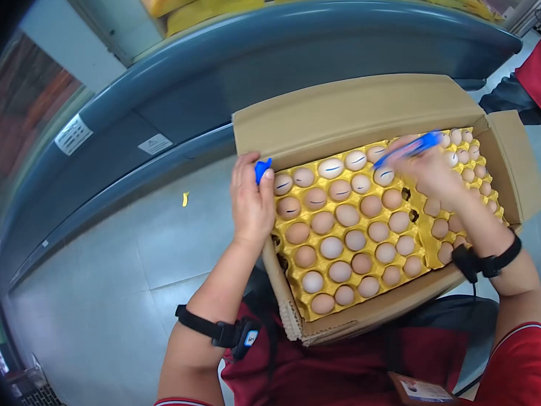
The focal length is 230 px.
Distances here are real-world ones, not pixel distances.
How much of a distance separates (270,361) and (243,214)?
0.946ft

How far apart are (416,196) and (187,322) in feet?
1.580

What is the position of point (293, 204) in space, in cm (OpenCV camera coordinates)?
(4.3, 0.3, 42.0)

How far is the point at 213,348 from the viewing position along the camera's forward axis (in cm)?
24.6

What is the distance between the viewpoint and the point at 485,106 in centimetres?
46.6

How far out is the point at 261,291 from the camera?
0.419m

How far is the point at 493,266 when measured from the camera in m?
0.187

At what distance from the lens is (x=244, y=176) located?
0.327 metres

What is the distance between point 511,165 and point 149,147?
0.868 meters

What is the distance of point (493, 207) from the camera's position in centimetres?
35.7

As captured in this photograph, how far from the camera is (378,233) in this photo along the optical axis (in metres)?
0.405

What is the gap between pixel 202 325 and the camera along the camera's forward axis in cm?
25.5

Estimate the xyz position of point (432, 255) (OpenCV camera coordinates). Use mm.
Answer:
(340, 109, 378)

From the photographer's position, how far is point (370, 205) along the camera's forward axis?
1.359 ft

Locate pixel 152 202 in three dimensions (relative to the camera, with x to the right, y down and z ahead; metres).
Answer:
(-0.464, -0.006, 0.797)

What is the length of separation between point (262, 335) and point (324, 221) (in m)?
0.268

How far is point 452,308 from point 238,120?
0.556 metres

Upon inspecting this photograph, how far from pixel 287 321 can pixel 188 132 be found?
1.433 ft
